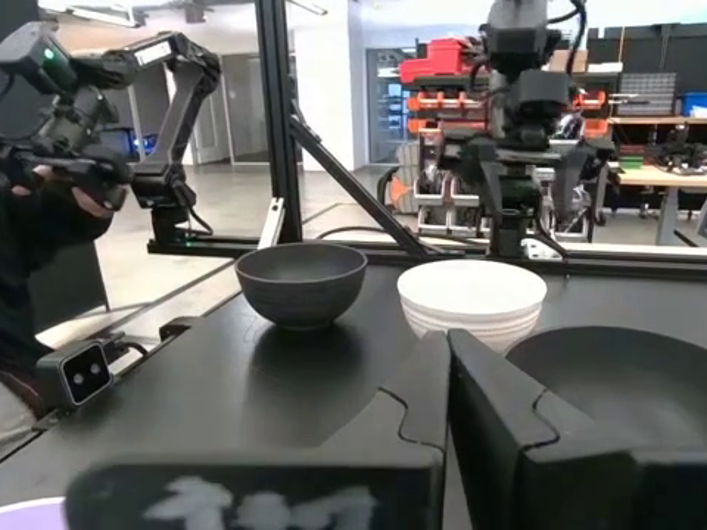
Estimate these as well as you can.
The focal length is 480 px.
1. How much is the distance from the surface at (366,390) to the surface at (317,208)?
326.9 cm
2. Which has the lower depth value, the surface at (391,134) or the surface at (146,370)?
The surface at (146,370)
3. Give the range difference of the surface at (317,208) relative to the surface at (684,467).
360.1 cm
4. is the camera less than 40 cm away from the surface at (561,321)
Nope
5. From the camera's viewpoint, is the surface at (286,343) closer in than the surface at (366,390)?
Nope
